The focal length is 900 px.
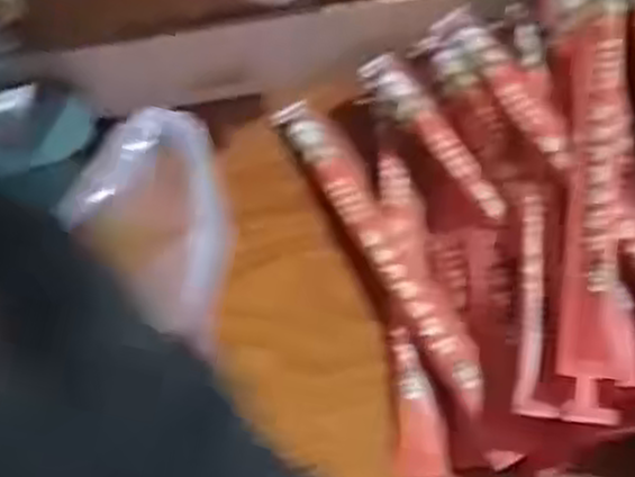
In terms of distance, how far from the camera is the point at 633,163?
1.787 feet

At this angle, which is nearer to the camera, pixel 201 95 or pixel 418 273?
pixel 418 273

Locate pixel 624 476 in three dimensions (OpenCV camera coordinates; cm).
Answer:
(19.6, 15.2, 57.5)

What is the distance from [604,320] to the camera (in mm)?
508

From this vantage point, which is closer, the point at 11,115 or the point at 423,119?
the point at 11,115

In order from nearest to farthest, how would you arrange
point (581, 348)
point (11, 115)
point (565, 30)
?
point (581, 348) < point (11, 115) < point (565, 30)

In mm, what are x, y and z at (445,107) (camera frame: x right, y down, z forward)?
(91, -93, 637)

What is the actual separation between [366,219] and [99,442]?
51.3cm

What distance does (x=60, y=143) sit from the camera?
57.9 cm

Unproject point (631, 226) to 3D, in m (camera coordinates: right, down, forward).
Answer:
(0.182, -0.007, 0.522)

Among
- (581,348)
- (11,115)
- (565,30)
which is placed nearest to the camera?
(581,348)

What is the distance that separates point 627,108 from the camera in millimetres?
561

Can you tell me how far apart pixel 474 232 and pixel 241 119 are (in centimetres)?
19.2

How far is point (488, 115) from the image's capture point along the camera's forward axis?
0.627 meters

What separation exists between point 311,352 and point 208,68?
0.798 feet

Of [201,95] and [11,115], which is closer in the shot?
[11,115]

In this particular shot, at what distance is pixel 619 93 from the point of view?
56.7 centimetres

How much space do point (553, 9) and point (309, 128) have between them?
0.625ft

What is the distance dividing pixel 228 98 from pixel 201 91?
0.81 inches

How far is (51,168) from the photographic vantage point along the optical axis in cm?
57.5

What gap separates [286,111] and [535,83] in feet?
0.592

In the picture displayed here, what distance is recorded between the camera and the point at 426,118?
629 millimetres

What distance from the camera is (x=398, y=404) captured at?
1.799 feet
